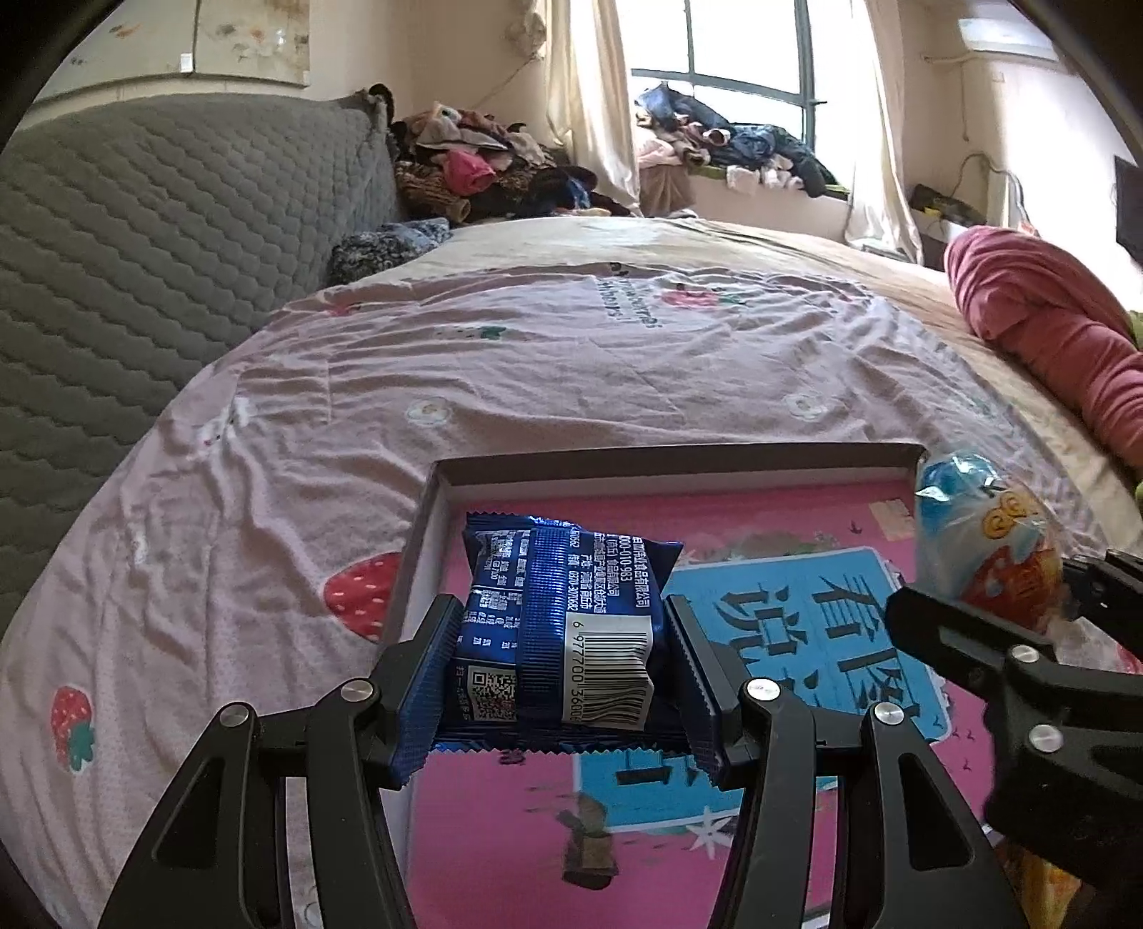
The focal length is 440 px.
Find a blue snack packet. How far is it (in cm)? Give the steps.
Pixel: (561, 643)
Edge pixels: (460, 629), (666, 638)
Apparent size = √((666 - 460)² + (638 - 629)²) = 206 px
Physical size ≈ 5.1 cm
Depth = focal length · physical size / apparent size = 440 · 5.1 / 206 = 10.9 cm
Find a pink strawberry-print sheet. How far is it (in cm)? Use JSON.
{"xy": [192, 585], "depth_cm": 19.5}
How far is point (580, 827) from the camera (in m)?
0.12
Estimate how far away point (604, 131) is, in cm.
163.8
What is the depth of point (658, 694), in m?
0.10
